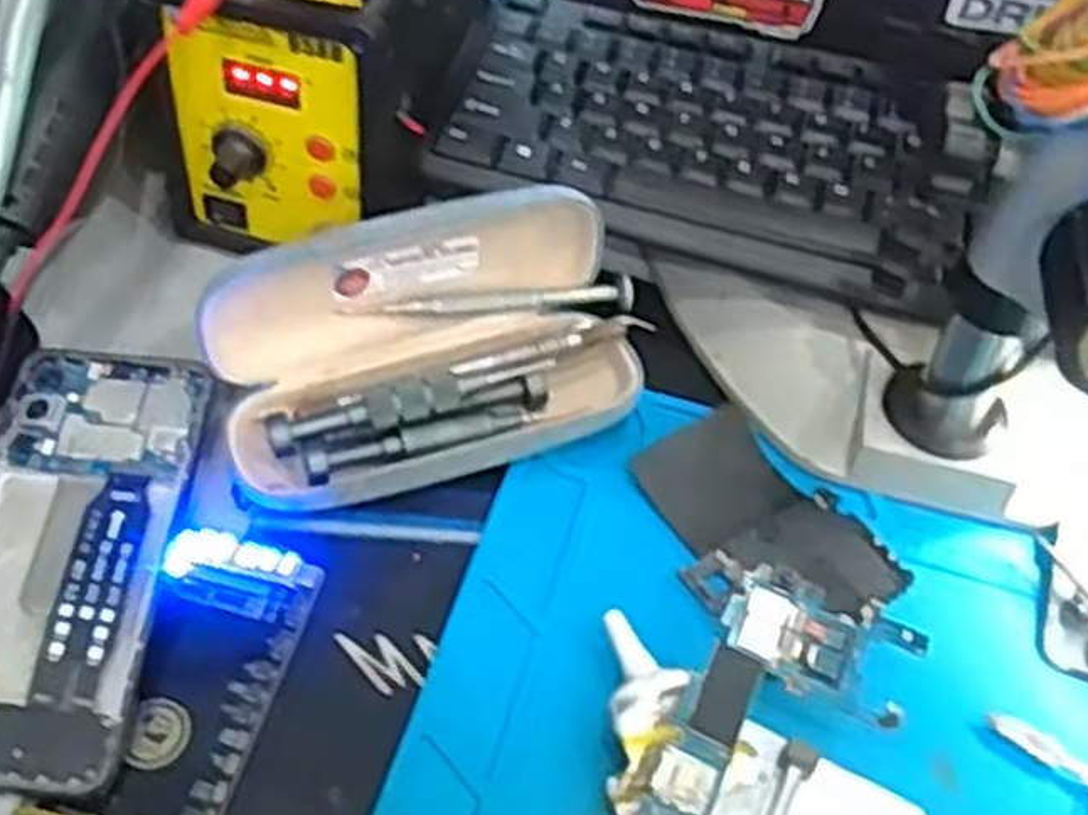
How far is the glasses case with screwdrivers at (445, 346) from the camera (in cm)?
45.7
